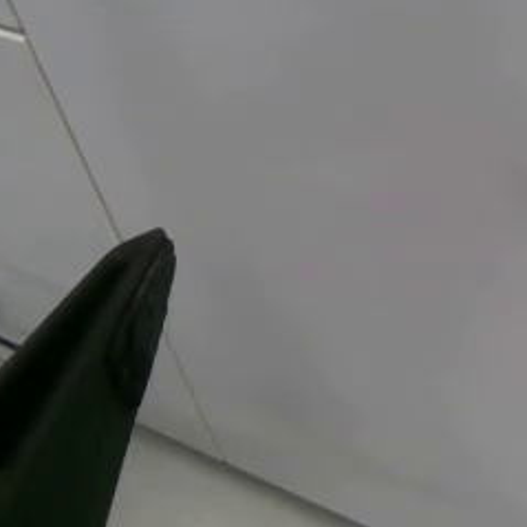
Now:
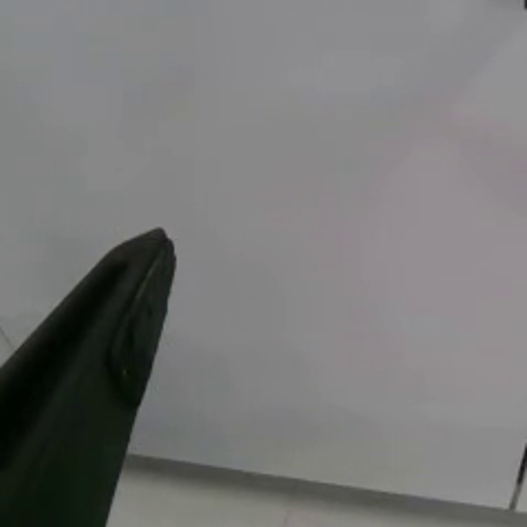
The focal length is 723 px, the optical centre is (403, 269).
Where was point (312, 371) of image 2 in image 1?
[491, 472]
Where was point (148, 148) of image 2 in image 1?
[390, 233]
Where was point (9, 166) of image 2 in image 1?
[230, 212]
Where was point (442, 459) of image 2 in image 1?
out of view
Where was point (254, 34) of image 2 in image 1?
out of view
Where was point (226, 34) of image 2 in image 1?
out of view
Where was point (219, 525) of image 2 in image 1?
out of view
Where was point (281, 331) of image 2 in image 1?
[472, 430]
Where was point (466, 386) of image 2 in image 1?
out of view
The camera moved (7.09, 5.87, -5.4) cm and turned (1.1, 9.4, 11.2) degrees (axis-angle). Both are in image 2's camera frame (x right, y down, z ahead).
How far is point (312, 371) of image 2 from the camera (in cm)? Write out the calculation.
Same point in image 1: (491, 472)
Lens distortion: small
Corrected for the turn = (491, 472) rotated by (-1.1, -9.4, -11.2) degrees = (412, 475)
Shift in y = 475 - 371 = 104 px
Pixels from centre = 475 - 269 = 206 px
Depth = (focal length * move down - pixels from centre * move ahead) / shift = (723 * 5.87 - 206 * (-5.4)) / 104 = (4244.01 - (-1112.4)) / 104 = 5356.41 / 104 = 51.5 cm
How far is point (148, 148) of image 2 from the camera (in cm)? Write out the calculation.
Same point in image 1: (390, 233)
Lens distortion: small
Corrected for the turn = (390, 233) rotated by (-1.1, -9.4, -11.2) degrees = (265, 261)
Shift in x = 265 - 148 = 117 px
Pixels from centre = 265 - 403 = -138 px
Depth = (focal length * move right - pixels from centre * move ahead) / shift = (723 * 7.09 - (-138) * (-5.4)) / 117 = (5126.07 - 745.2) / 117 = 4380.87 / 117 = 37.4 cm
